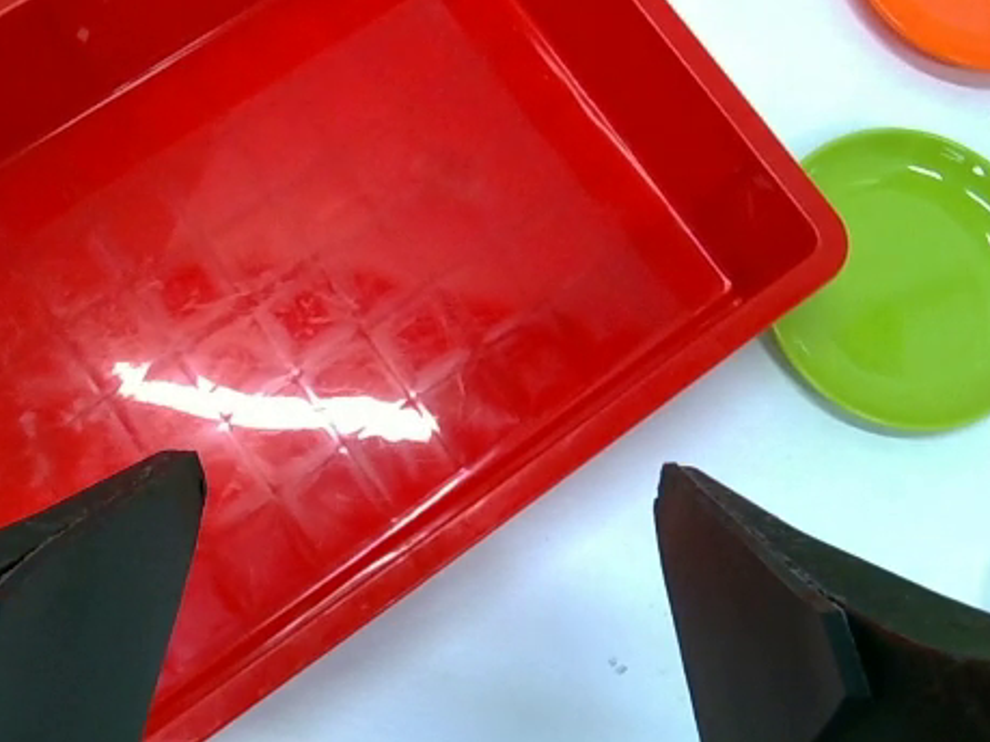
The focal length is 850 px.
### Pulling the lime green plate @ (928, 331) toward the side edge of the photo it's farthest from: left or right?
Left

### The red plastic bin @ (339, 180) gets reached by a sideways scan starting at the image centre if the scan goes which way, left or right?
Left

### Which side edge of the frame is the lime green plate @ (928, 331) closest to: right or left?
Right

